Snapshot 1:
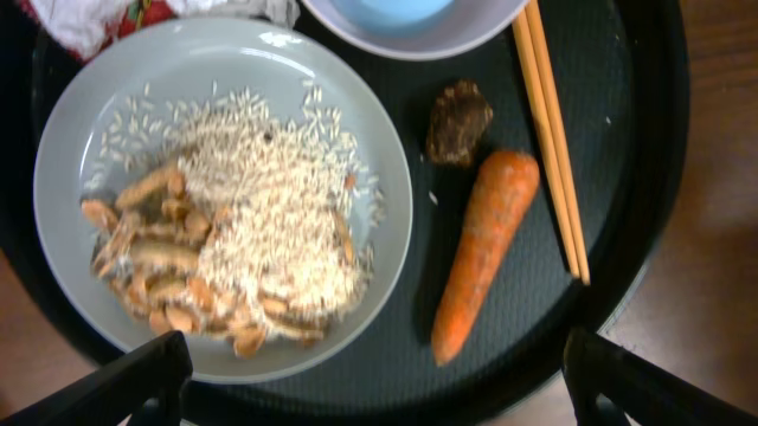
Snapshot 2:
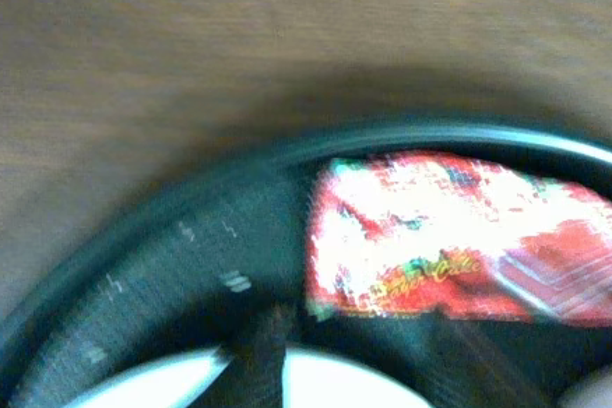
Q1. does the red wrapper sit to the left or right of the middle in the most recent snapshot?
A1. Right.

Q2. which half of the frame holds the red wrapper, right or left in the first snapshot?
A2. Left.

